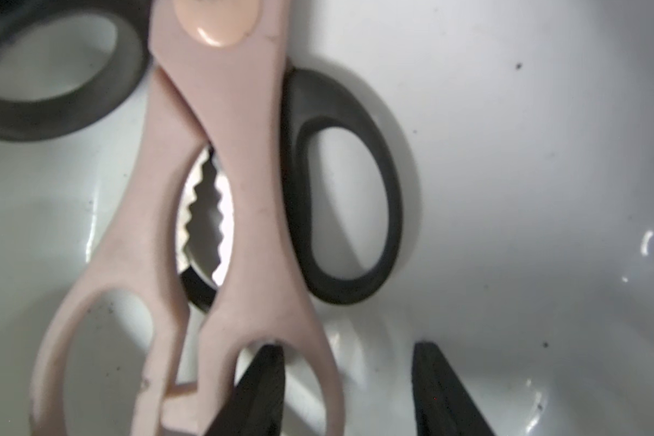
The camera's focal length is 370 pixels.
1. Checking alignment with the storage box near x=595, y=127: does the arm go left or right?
right
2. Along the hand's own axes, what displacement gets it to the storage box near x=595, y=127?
5.9 cm right, then 5.9 cm up, then 1.5 cm forward
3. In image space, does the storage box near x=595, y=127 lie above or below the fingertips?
above
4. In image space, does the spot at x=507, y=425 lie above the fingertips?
no
